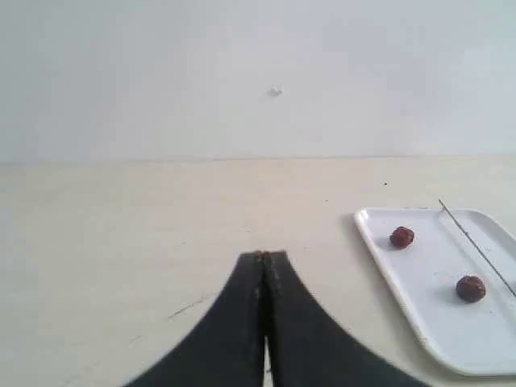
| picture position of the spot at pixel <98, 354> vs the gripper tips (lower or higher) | lower |
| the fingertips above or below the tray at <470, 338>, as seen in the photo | above |
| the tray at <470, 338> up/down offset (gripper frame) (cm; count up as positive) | -19.8 |
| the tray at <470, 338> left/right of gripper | right |
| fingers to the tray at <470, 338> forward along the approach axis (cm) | 19.2 |
